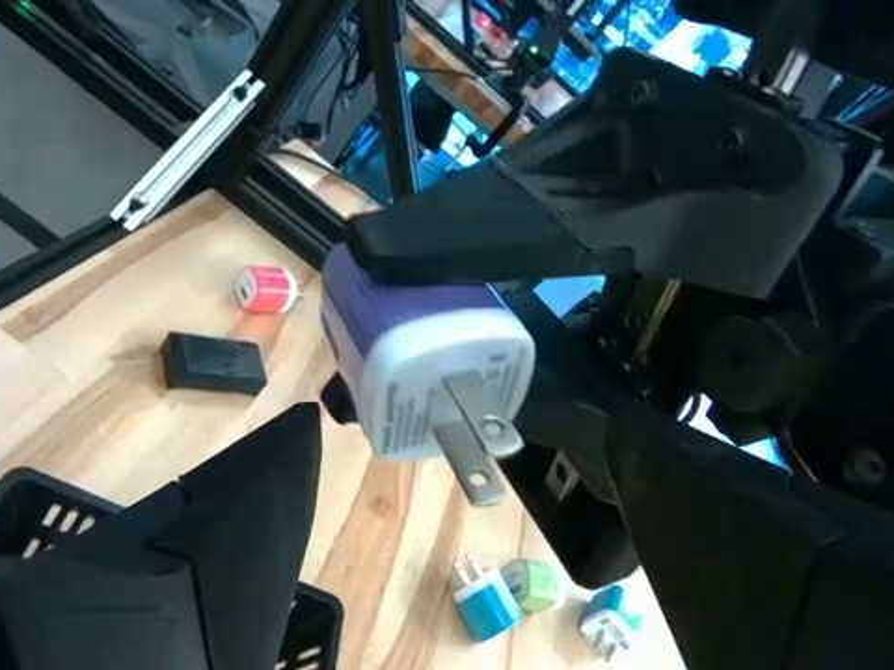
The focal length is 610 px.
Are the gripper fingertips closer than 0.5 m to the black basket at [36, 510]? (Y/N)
Y
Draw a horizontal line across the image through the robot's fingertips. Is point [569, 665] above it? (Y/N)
N
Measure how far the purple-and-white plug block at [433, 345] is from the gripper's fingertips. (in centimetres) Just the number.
2.3
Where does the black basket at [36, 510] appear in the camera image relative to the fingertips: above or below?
below
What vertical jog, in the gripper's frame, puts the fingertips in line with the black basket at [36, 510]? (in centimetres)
down 9.8
